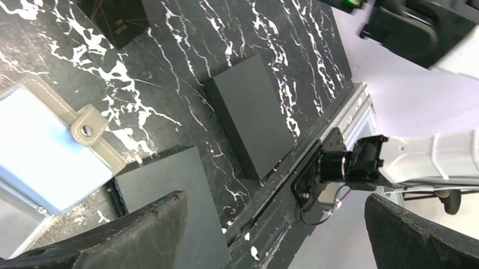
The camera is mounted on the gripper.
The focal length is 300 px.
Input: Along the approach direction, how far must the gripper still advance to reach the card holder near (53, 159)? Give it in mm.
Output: 77
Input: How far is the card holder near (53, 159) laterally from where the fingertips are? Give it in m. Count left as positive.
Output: 0.184
